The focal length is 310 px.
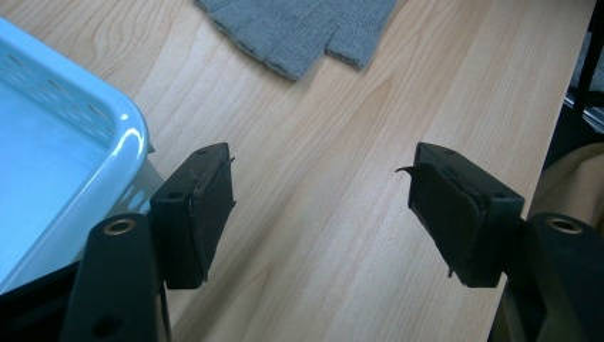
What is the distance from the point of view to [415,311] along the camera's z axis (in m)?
0.17

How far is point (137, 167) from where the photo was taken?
0.282 feet

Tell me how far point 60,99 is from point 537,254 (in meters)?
0.15

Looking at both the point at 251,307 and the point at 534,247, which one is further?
the point at 251,307

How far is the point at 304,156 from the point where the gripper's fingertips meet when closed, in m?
0.07

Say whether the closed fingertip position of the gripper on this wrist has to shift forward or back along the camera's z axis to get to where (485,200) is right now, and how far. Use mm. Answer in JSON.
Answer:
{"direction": "back", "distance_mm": 36}

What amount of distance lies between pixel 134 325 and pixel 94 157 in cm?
14.2

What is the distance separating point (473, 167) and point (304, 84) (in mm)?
130

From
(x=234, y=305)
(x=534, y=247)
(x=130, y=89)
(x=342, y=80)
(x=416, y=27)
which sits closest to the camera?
(x=534, y=247)

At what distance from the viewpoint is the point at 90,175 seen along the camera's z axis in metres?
0.08

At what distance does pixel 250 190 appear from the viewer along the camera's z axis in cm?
17.0

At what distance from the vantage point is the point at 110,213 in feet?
0.26

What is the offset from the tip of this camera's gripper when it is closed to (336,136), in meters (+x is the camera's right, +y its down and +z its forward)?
(0.016, -0.017, 0.081)

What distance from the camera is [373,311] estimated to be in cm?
16.4

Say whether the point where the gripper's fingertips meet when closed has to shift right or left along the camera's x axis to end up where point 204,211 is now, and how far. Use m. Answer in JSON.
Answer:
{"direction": "left", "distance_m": 0.030}

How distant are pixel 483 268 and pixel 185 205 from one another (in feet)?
0.24

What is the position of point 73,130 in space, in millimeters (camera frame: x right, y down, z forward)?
(-120, -21, 160)

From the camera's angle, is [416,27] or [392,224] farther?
[416,27]

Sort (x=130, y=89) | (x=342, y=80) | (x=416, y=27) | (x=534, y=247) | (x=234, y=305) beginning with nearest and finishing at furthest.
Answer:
(x=534, y=247) < (x=234, y=305) < (x=130, y=89) < (x=342, y=80) < (x=416, y=27)

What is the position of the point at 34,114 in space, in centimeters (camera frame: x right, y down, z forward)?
(-14.0, -3.0, 16.0)

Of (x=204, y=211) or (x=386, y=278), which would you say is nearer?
(x=204, y=211)

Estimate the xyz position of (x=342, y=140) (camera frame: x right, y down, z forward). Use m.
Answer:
(0.025, -0.019, 0.189)

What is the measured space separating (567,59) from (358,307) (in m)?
0.26

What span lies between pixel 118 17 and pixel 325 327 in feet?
0.70

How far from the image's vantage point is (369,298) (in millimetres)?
165

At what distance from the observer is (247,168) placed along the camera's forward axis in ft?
0.57

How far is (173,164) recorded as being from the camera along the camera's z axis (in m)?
0.17
